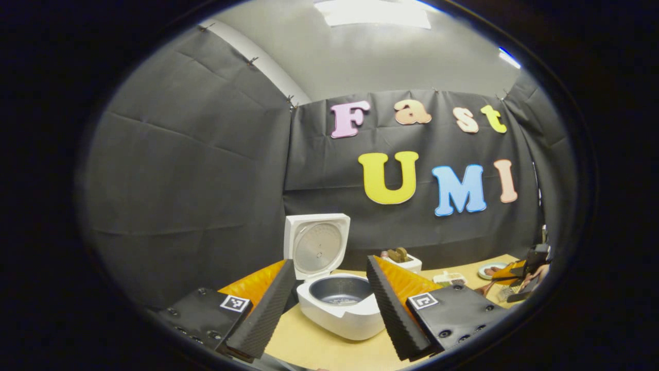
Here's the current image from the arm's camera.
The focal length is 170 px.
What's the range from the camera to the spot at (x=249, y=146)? 32.3 in
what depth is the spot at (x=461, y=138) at 30.6 in
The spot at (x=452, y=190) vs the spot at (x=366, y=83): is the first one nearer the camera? yep
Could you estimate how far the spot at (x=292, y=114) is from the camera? 49.6 in
